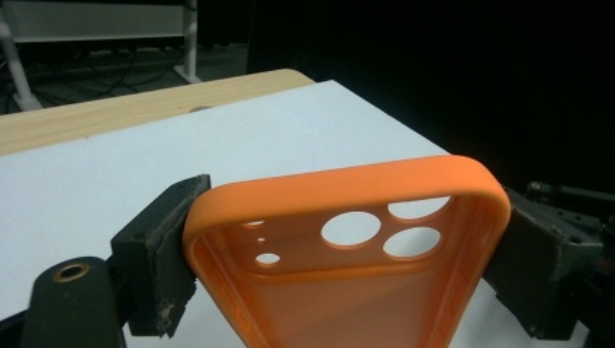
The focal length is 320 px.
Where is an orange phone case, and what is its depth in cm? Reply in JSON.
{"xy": [306, 290], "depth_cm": 9.5}
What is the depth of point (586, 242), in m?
0.06
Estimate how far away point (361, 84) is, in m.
1.26
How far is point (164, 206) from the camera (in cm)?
7.7
